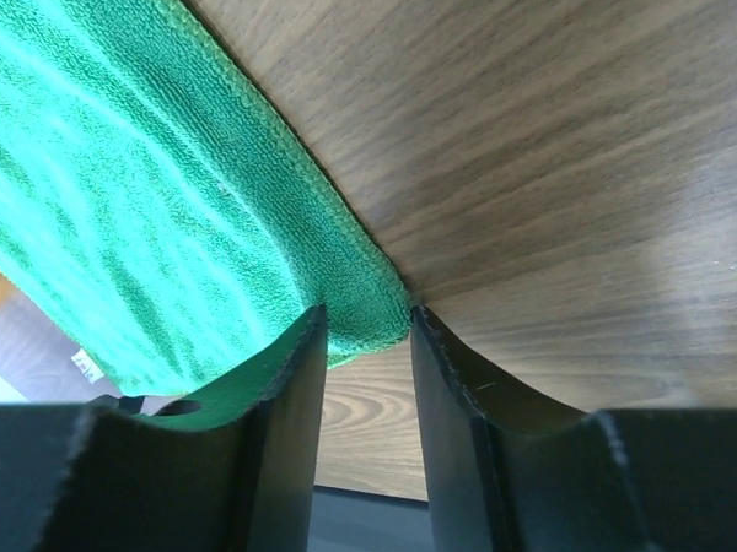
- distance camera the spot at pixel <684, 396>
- In camera coordinates, the spot at pixel <684, 396> has a depth of 11.9cm.
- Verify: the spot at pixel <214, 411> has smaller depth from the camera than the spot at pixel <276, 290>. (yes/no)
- yes
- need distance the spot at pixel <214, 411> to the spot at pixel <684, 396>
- Straight-line distance, the spot at pixel <214, 411> to the spot at pixel <684, 396>: 11.4cm.
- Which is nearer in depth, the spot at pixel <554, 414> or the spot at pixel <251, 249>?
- Depth-wise, of the spot at pixel <554, 414> and the spot at pixel <251, 249>, the nearer is the spot at pixel <554, 414>.
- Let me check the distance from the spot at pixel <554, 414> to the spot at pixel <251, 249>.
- The real-world distance between the spot at pixel <554, 414> and the spot at pixel <251, 249> is approximately 11.2cm.
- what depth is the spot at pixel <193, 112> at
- From where the picture was taken, the spot at pixel <193, 112> is about 13.0cm away.
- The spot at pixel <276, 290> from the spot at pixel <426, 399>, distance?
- The spot at pixel <426, 399> lies at a distance from the spot at pixel <276, 290> of about 7.0cm.
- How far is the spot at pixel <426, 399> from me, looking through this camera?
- Along the camera's viewing axis, the spot at pixel <426, 399> is 11.6cm out.
